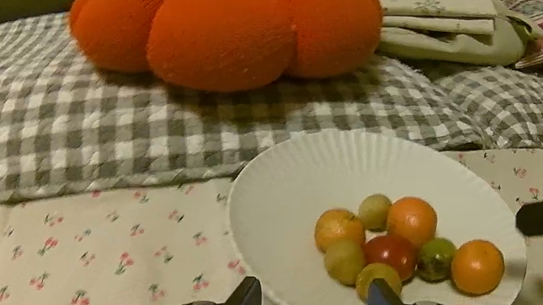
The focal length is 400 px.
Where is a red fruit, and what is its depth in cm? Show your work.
Pixel: (392, 250)
Edge pixels: (367, 242), (415, 265)
Size in the image = √((415 - 367)² + (265 - 242)²) = 53 px
Real size ≈ 3.5 cm
Depth = focal length · real size / size in the image = 400 · 3.5 / 53 = 26.4 cm
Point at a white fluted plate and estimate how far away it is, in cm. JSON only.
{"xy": [303, 176], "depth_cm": 31.3}
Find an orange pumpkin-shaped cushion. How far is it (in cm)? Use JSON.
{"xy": [212, 23], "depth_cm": 29.1}
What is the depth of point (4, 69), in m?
0.343
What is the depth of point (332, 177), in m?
0.325
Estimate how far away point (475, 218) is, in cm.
29.3
